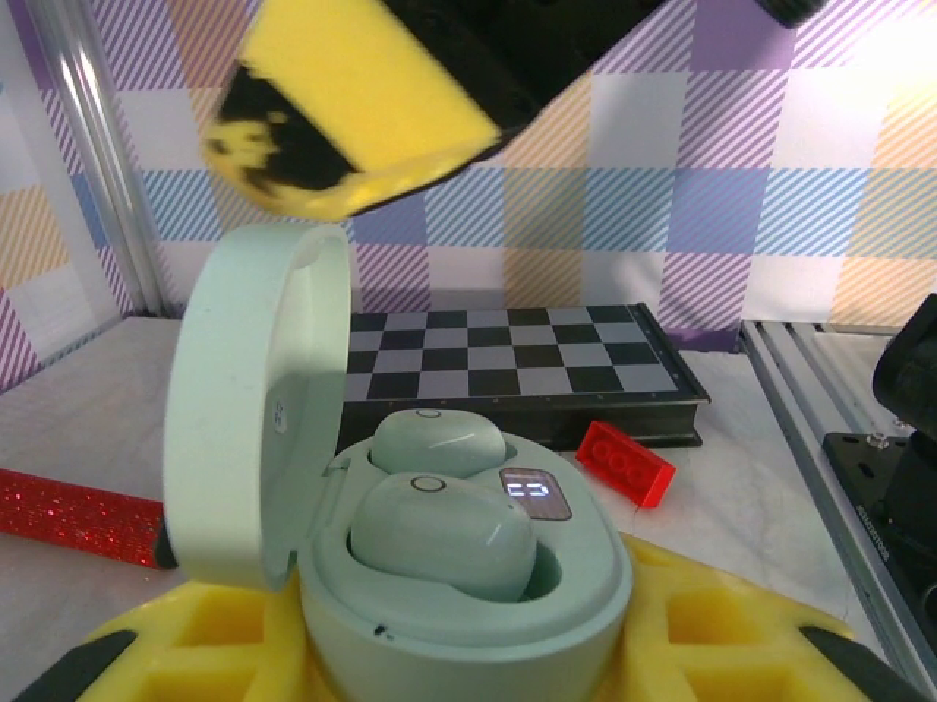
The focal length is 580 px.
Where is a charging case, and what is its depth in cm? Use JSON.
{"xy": [469, 626], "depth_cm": 5.2}
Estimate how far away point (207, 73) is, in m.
0.62
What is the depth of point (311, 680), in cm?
5.9
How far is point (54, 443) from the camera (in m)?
0.48
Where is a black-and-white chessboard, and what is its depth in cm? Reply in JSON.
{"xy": [513, 351], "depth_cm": 50.1}
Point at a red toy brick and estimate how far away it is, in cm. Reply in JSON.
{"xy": [625, 461], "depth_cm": 39.2}
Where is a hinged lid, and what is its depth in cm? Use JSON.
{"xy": [256, 395], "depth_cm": 5.0}
